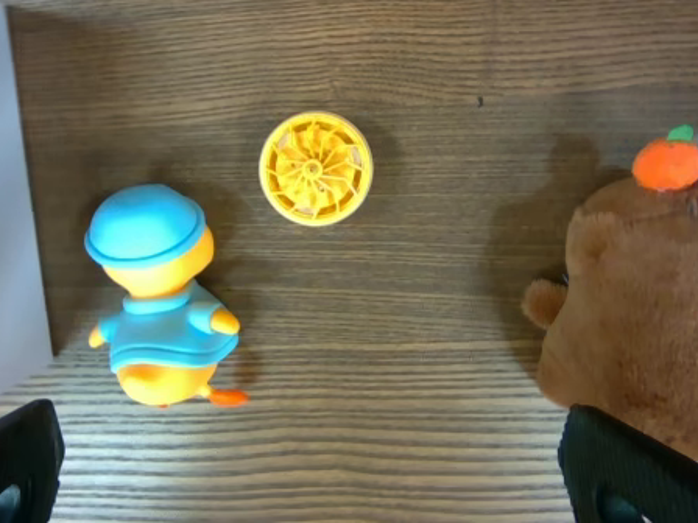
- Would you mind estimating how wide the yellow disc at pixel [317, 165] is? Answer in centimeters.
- 5.1 cm
